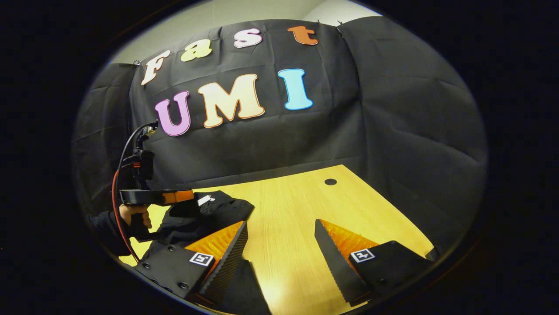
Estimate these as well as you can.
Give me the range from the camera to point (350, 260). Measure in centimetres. The camera is 6.6 cm from point (350, 260).
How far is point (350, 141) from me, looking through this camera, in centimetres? Roughly 85.9 cm from the viewpoint.
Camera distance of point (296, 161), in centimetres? 90.1 cm.
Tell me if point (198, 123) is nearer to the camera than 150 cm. yes
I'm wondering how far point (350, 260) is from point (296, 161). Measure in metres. About 0.850 m, straight-line.
